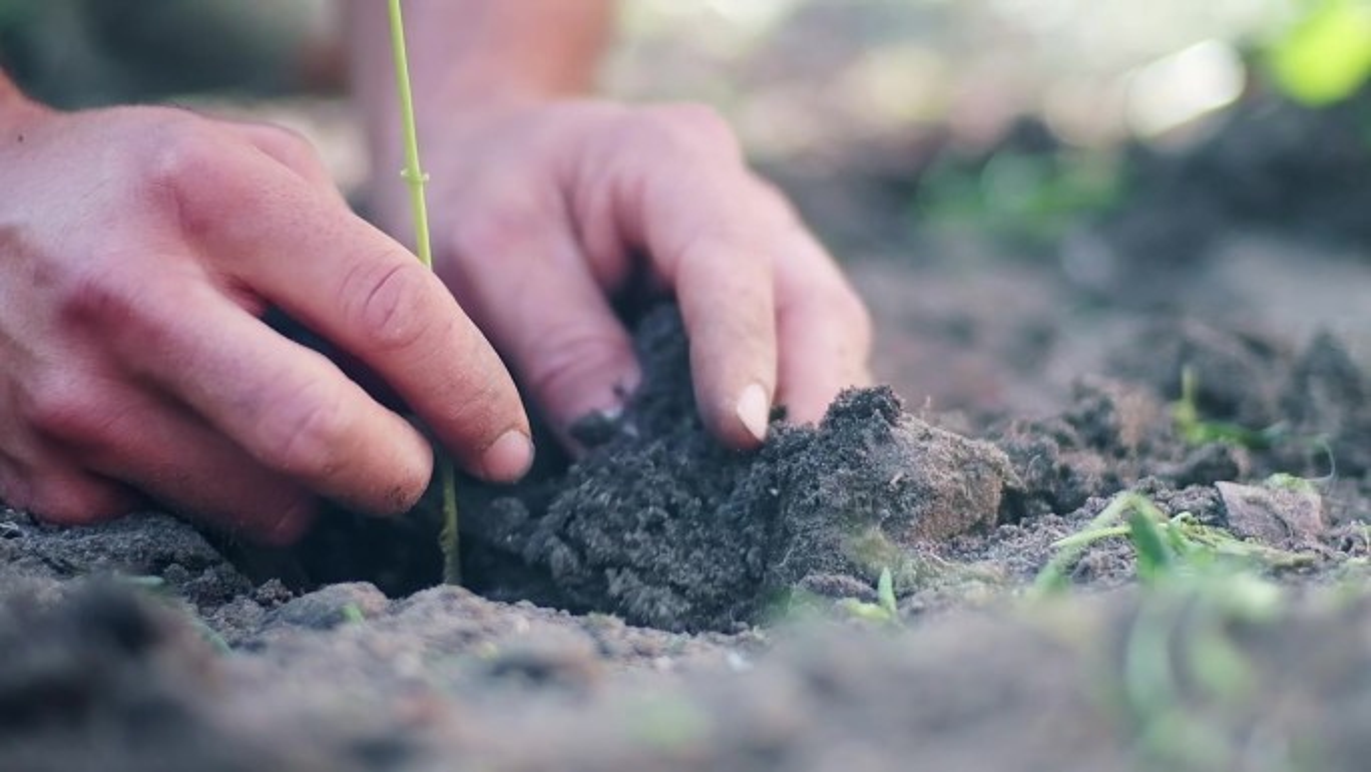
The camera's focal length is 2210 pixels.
A string stretched from pixel (x=872, y=522) to the small rock at (x=1273, y=512) would measure 0.100 m.
A string stretched from pixel (x=55, y=299) to pixel (x=642, y=408) would measure 0.159 m.
The image puts the small rock at (x=1273, y=512) at a depth of 0.553 m.
